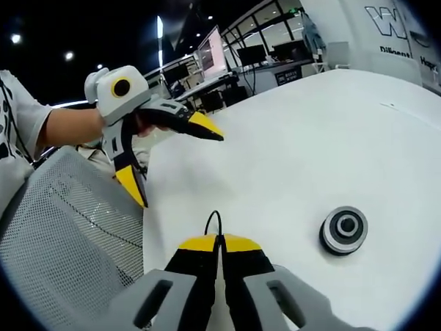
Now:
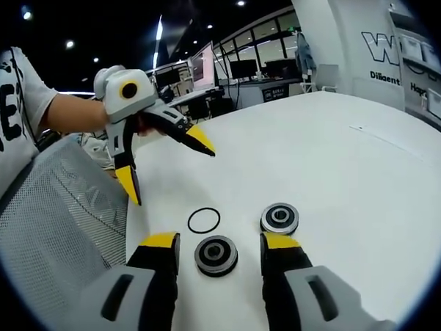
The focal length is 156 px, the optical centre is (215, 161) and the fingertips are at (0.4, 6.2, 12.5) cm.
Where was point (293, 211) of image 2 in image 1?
[361, 218]
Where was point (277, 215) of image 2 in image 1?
[343, 225]
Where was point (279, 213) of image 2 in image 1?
[346, 223]
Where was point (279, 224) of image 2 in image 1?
[346, 238]
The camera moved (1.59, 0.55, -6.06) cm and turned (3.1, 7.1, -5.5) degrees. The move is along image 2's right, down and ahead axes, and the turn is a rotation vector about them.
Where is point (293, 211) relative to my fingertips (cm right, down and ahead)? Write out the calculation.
Match in image 1: (361, 218)
Lens distortion: too large to triangulate
Depth ≈ 14.7 cm
Right of the camera ≈ 8.5 cm
Down from the camera ≈ 5.4 cm
Offset = (right, down, depth) - fingertips = (8.5, 5.4, 14.7) - (0.4, 6.2, 12.5) = (8.1, -0.8, 2.2) cm
Is that point where the fingertips would close? no
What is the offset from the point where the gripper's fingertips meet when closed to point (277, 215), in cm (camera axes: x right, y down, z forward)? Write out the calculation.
Match in image 1: (343, 225)
Lens distortion: too large to triangulate
Depth ≈ 15.0 cm
Right of the camera ≈ 6.6 cm
Down from the camera ≈ 5.7 cm
Offset = (right, down, depth) - fingertips = (6.6, 5.7, 15.0) - (0.4, 6.2, 12.5) = (6.2, -0.5, 2.5) cm
Is that point where the fingertips would close? no
